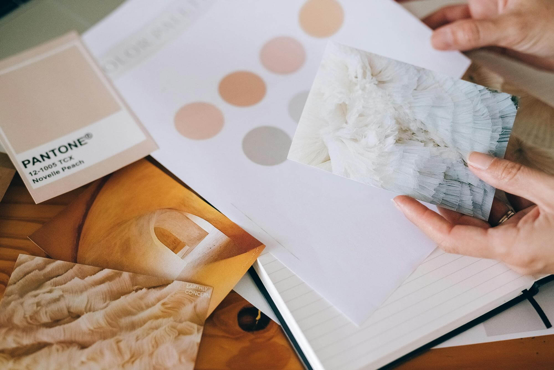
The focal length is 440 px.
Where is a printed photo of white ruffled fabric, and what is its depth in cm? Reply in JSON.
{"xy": [402, 129], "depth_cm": 28.2}
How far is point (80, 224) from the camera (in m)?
0.274
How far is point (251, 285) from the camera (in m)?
0.270
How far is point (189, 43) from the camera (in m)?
0.329
